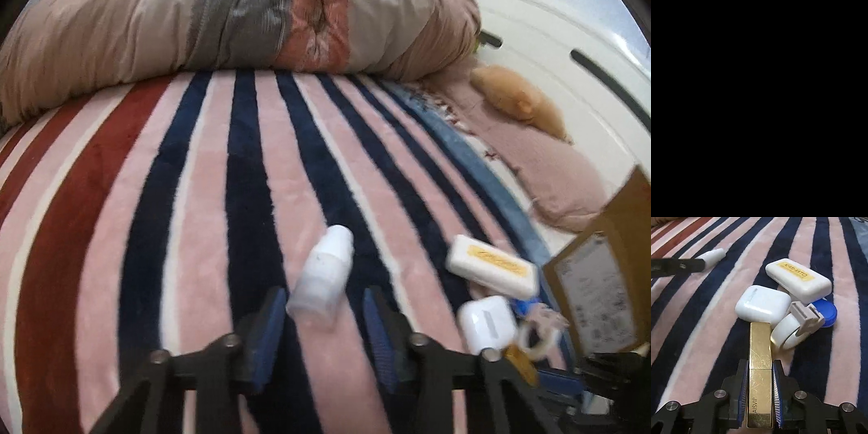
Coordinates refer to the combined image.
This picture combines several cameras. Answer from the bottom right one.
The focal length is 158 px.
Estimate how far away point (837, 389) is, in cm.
10.8
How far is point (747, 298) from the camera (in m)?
0.15
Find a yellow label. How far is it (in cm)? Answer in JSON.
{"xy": [798, 278], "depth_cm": 14.4}
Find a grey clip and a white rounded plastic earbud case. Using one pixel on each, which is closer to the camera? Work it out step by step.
Grey clip: at (805, 316), depth ~ 11.5 cm
White rounded plastic earbud case: at (761, 304), depth ~ 14.8 cm
Depths: 11.5 < 14.8
Closer: grey clip
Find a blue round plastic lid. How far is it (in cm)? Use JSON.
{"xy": [828, 314], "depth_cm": 13.2}
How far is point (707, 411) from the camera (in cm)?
6.4
